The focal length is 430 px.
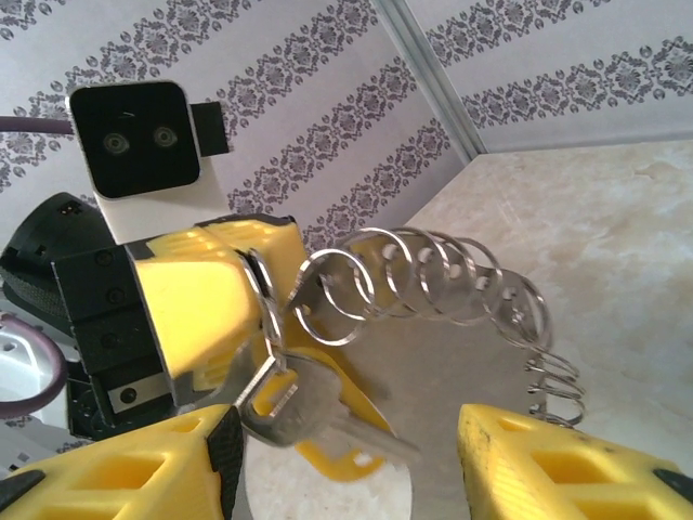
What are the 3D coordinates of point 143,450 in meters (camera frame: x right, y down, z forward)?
(-0.034, 0.031, 0.072)

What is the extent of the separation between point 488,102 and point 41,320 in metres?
0.740

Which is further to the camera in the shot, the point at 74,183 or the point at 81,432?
the point at 74,183

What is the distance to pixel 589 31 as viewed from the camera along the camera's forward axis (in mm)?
530

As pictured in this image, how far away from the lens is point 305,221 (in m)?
0.773

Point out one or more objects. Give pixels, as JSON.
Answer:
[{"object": "silver key", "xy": [293, 404]}]

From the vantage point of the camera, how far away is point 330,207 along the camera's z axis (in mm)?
786

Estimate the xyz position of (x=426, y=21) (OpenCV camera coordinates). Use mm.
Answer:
(137, -422, 732)

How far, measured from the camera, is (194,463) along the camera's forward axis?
0.070m

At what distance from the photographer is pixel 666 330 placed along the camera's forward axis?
33.3 centimetres

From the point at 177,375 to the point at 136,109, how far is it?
10.5cm

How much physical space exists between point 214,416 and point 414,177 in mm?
800

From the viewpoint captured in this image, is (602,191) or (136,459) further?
(602,191)

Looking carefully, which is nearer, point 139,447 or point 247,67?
point 139,447

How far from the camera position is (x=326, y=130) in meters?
0.757

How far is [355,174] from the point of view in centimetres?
79.4

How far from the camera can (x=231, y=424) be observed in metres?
0.089

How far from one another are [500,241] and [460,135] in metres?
0.362
